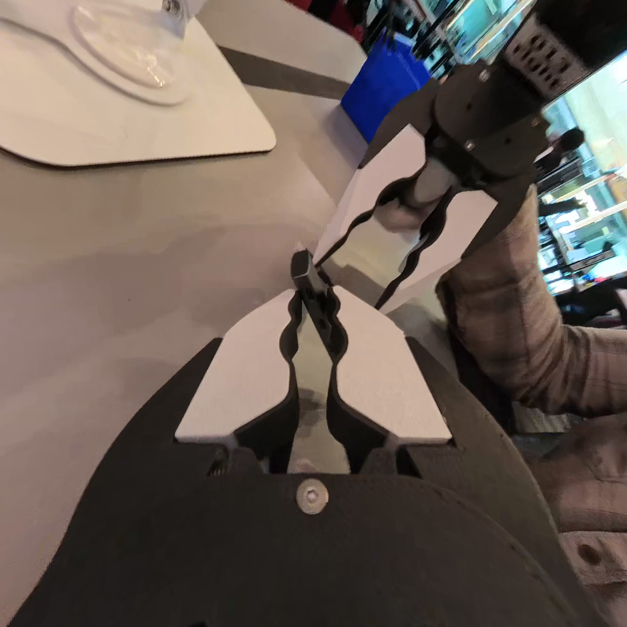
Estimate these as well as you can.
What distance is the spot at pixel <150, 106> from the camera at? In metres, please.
About 0.196 m.
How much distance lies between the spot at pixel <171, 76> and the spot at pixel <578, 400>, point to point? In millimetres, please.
About 539 mm.
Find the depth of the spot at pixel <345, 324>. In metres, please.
About 0.099 m.
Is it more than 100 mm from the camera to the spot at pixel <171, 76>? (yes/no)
Yes.
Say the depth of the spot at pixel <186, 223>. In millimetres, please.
About 186 mm.
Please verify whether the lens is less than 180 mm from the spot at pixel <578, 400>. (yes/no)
No.
